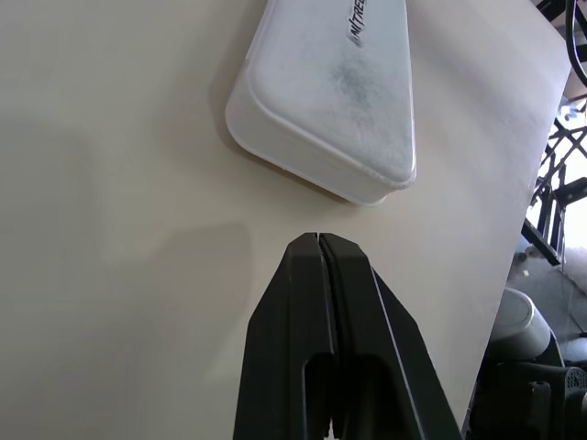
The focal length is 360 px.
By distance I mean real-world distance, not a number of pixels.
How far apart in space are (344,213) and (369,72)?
59 millimetres

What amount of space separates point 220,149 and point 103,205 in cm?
4.4

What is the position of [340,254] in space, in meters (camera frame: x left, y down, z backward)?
(-0.010, 0.007, -0.076)

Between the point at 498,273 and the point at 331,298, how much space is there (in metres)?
0.19

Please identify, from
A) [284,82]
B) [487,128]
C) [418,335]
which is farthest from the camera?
[487,128]

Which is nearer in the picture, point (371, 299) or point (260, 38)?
point (371, 299)

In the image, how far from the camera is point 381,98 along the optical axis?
0.477 feet

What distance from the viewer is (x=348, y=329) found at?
6.2 cm

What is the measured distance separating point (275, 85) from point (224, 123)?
0.088 feet

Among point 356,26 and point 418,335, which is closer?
point 418,335

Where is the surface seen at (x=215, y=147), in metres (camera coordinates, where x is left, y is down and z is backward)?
(0.028, -0.027, -0.131)

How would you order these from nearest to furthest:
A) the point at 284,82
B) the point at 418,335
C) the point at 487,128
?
the point at 418,335
the point at 284,82
the point at 487,128

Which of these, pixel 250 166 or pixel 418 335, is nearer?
pixel 418 335

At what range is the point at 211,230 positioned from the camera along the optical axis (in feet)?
0.39

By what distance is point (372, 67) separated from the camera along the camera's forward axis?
15.0 centimetres

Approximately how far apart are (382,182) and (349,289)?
7.9cm

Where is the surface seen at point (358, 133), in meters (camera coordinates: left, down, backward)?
(-0.024, -0.032, -0.132)

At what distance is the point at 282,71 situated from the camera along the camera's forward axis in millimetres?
125

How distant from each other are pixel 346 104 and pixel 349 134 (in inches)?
0.51

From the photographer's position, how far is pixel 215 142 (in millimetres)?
131

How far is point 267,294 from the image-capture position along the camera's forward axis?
6.9 cm

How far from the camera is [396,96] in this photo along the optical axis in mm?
151

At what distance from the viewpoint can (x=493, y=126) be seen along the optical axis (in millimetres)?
271
